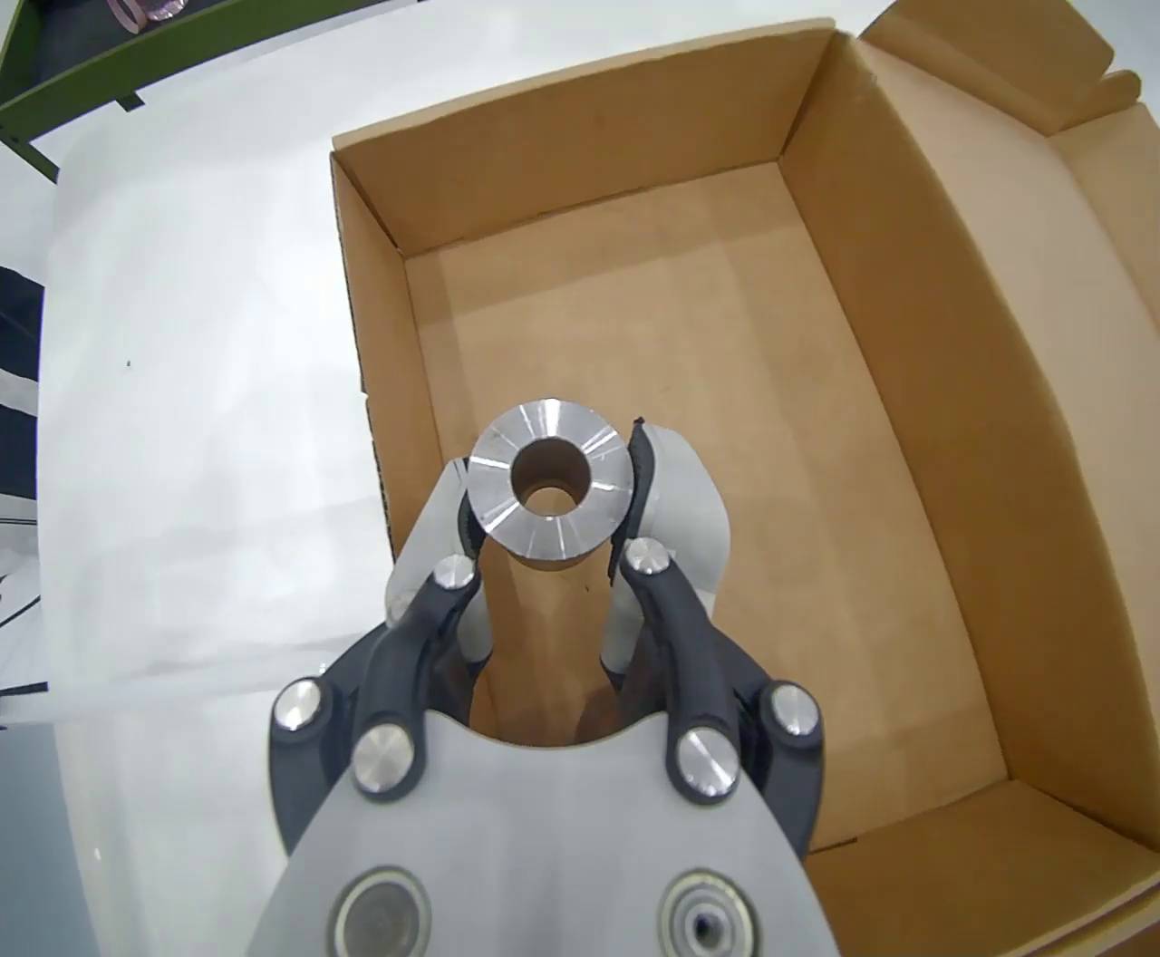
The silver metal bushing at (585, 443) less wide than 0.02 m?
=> No
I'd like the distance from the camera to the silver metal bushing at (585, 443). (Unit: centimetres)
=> I'd estimate 11.2 cm.
